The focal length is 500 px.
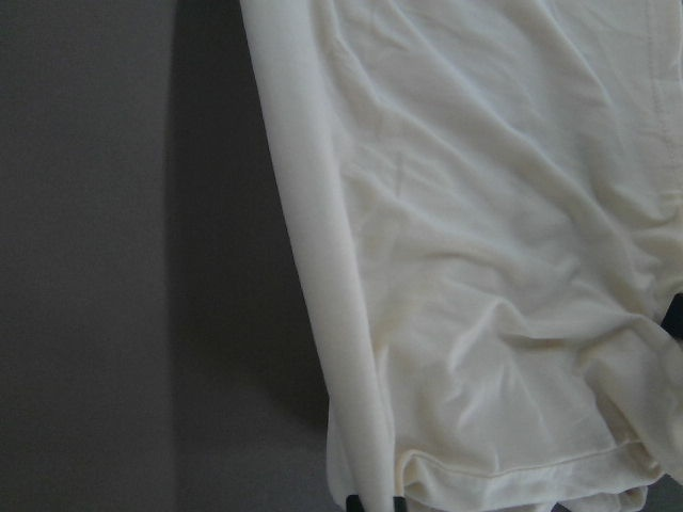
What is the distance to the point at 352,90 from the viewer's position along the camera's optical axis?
236 millimetres

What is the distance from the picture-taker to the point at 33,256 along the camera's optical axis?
19.0 cm

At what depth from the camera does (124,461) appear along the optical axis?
0.624ft

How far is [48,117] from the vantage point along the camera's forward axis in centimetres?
19.8

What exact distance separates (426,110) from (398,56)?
3.1 cm

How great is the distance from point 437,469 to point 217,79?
20.0 centimetres

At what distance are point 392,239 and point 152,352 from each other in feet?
0.37

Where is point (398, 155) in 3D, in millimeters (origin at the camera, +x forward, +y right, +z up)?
(239, 27, 50)

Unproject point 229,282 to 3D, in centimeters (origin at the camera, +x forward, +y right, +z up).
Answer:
(21.1, -4.8, -1.0)

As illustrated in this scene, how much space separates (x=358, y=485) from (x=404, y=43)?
206mm

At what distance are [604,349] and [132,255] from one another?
0.785 feet

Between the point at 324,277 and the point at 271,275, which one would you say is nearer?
the point at 324,277

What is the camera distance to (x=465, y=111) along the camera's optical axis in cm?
25.4

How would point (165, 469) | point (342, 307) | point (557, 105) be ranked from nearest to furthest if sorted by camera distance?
point (342, 307) → point (165, 469) → point (557, 105)

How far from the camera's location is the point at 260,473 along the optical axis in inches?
8.06

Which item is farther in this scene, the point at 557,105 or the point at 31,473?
the point at 557,105

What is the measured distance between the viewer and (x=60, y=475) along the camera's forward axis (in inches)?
7.20

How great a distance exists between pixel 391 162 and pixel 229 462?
15.0cm

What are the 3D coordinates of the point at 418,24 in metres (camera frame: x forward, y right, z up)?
(0.257, 0.040, 0.122)

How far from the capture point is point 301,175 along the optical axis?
175 millimetres

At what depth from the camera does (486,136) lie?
0.840 feet

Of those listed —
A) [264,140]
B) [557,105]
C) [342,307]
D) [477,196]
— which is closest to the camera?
[342,307]
